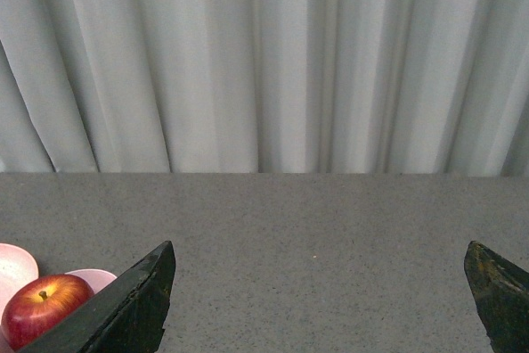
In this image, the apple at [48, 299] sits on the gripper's left.
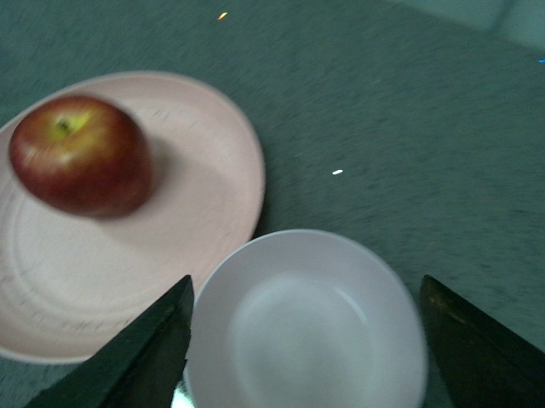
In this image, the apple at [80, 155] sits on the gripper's left.
